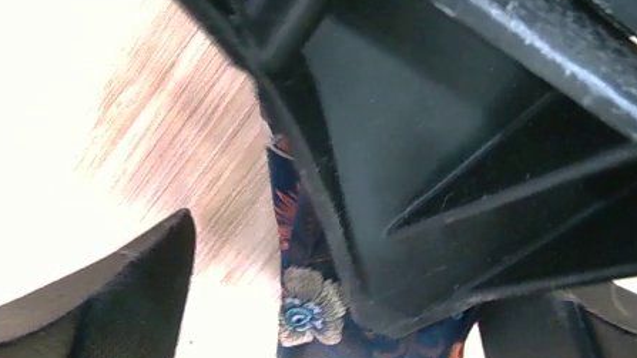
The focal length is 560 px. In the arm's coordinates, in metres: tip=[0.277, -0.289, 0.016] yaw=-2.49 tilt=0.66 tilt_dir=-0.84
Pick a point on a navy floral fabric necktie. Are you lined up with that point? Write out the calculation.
Navy floral fabric necktie: pixel (318, 328)
Spot straight below the gripper: (334, 217)
Error right in the picture ≈ -0.002 m
Error up in the picture ≈ -0.020 m
Picture right, in the arm's axes = (cos(yaw), sin(yaw)) = (cos(-2.49), sin(-2.49)) = (-0.795, -0.606)
Picture up, in the arm's axes = (-sin(yaw), cos(yaw)) = (0.606, -0.795)
Move = error right × picture right + error up × picture up = -0.002 × (-0.795, -0.606) + (-0.020) × (0.606, -0.795) = (-0.011, 0.017) m
Goal = tip + move = (0.277, -0.289) + (-0.011, 0.017) = (0.266, -0.272) m
Distance to move = √((-0.011)² + 0.017²) = 0.02025 m
Lined up (within 0.02 m)? 0.02025 ≥ 0.02, so no
